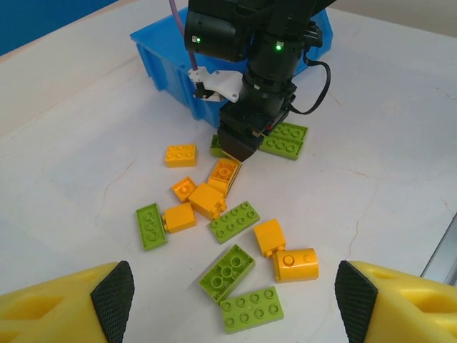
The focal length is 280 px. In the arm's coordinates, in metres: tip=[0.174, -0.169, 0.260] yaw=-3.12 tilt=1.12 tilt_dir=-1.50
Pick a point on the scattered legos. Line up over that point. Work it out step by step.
Scattered legos: at (207, 200)
Where the gripper would land: below the image
Error right in the image ≈ -0.058 m
Error up in the image ≈ 0.172 m
Image right, in the arm's axes = (cos(yaw), sin(yaw)) = (cos(-3.12), sin(-3.12)) = (-1.000, -0.022)
Image up, in the arm's axes = (-sin(yaw), cos(yaw)) = (0.022, -1.000)
Move = error right × image right + error up × image up = -0.058 × (-1.000, -0.022) + 0.172 × (0.022, -1.000) = (0.062, -0.171) m
Goal = tip + move = (0.174, -0.169) + (0.062, -0.171) = (0.236, -0.340) m
Distance to move = √(0.062² + (-0.171)²) = 0.182 m
Lined up before moving (within 0.02 m)? 0.182 ≥ 0.02, so no
